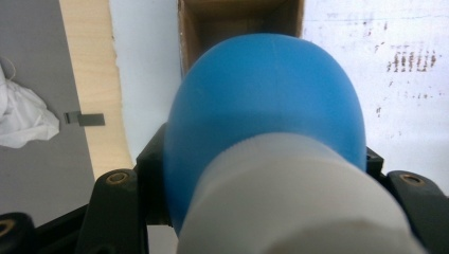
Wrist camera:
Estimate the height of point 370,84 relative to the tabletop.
0.000 metres
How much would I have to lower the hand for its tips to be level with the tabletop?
0.263 metres
